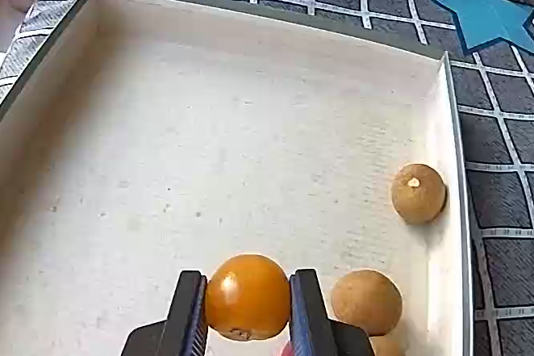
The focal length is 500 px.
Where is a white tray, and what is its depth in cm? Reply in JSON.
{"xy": [116, 8], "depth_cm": 27.9}
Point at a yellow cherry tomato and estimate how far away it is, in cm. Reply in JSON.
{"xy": [247, 295], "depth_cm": 11.3}
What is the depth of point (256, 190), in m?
0.230
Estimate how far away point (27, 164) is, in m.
0.226
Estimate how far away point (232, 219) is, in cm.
21.9
